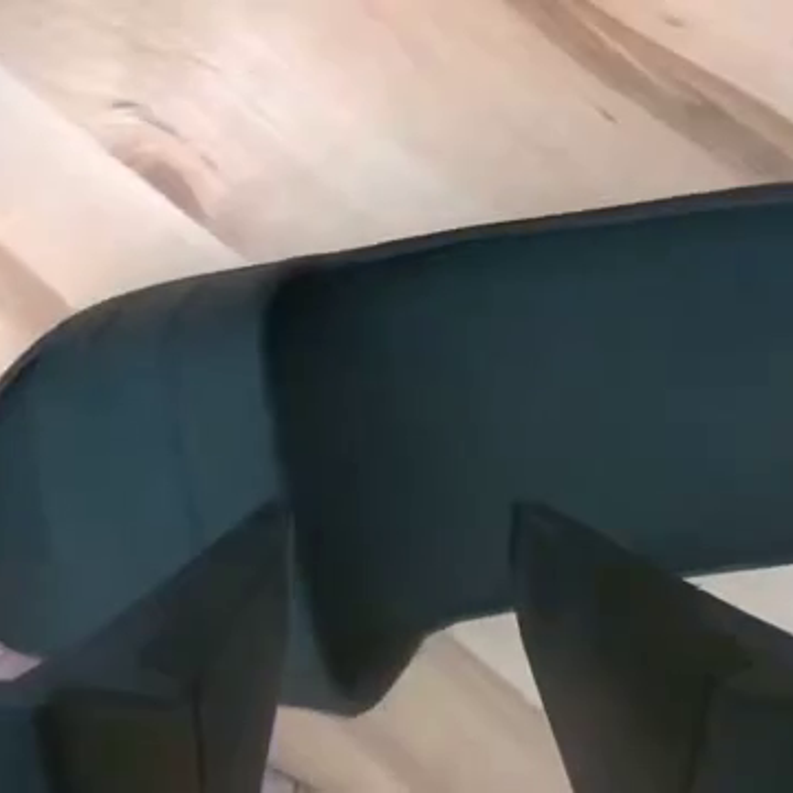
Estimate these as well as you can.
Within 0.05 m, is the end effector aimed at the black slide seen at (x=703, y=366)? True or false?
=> False.
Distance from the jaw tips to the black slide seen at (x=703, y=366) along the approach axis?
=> About 4.7 cm.
